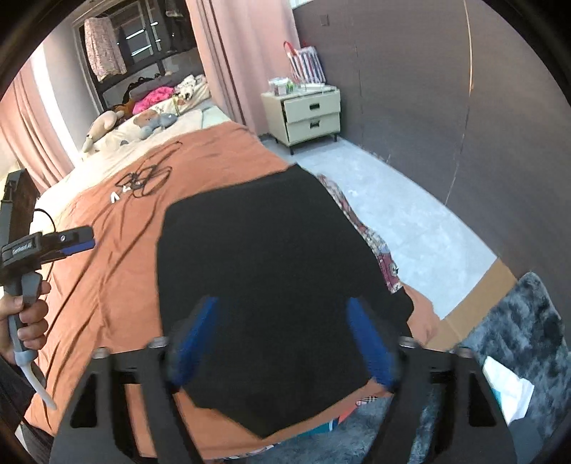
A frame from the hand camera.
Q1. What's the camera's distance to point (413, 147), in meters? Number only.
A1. 1.093

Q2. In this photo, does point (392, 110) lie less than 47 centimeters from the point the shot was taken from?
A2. No.

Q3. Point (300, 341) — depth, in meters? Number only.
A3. 0.258

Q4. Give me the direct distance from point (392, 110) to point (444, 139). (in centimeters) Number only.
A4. 39.9

